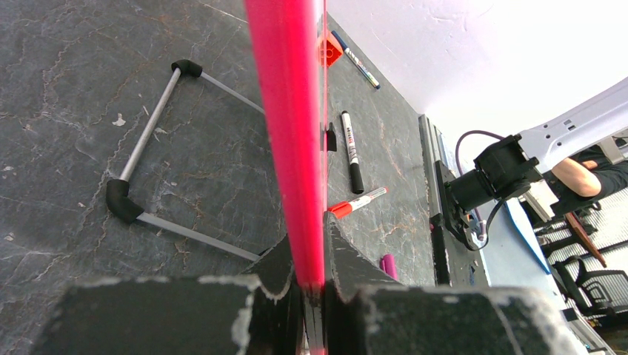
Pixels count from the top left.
Q1. How far does the camera sit from the spot at [166, 172]?
A1. Maybe 208 millimetres.

Q2. The spot at [392, 93] vs the spot at [104, 97], which is nearer the lens?
A2. Looks like the spot at [104, 97].

Q3. hey which is further back, the spot at [24, 159] or the spot at [232, 270]
A3. The spot at [232, 270] is deeper.

Q4. What's the camera depth reading for the spot at [63, 123]?
A4. The depth is 177 millimetres.

Q5. What's the camera's distance to the spot at [6, 103]?
A5. It's 163 millimetres away.

Q6. What distance is there between the spot at [232, 270] and the spot at [166, 172]?
A6. roughly 76 millimetres

